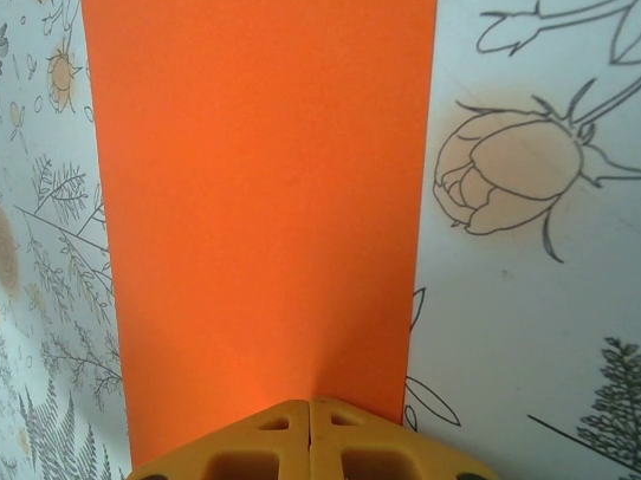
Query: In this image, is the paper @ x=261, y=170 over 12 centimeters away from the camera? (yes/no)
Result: no
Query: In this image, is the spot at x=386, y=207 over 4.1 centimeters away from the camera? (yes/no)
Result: yes
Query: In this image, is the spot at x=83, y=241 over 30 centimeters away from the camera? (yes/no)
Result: no
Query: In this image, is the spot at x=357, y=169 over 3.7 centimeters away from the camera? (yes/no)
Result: yes
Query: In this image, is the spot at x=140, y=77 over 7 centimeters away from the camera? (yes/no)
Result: yes
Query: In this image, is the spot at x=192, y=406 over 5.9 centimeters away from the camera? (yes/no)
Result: yes
